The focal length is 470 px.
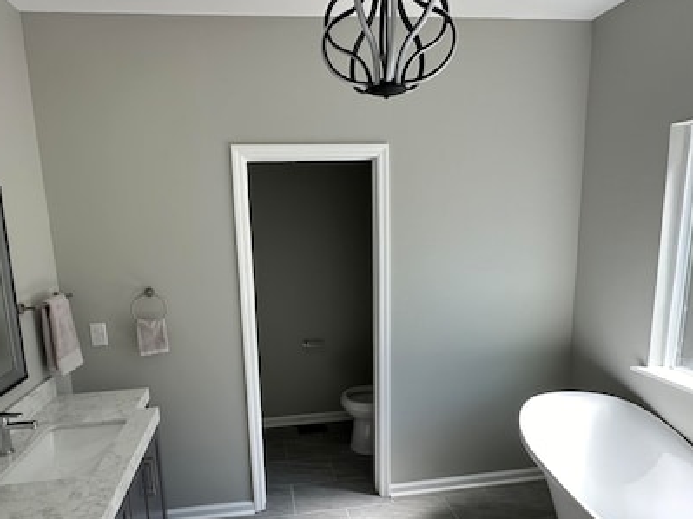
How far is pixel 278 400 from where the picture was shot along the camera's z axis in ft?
12.9

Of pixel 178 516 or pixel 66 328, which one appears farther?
pixel 178 516

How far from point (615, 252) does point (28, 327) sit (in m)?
2.98

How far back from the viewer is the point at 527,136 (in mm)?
2829

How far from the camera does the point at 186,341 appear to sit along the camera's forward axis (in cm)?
251

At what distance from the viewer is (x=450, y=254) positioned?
110 inches

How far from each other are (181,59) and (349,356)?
2638mm

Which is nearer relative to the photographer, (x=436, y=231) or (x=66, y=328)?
(x=66, y=328)

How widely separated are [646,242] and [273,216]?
2482 mm

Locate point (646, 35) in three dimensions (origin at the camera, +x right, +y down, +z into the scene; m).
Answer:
(1.43, -1.06, 2.49)

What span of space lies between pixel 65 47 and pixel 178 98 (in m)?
0.57

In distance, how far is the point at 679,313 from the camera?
2.42 metres

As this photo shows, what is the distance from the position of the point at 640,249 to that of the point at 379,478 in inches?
76.5

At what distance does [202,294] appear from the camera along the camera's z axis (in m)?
2.51

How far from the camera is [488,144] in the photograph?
9.14ft

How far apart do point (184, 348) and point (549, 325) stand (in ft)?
7.20

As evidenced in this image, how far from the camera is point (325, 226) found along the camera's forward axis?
12.8 feet

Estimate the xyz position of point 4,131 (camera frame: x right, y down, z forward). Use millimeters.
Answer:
(-1489, -551, 1979)

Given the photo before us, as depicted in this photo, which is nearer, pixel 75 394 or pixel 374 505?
pixel 75 394

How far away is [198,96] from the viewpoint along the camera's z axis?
2420mm

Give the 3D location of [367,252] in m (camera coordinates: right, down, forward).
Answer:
(0.16, -0.04, 4.00)
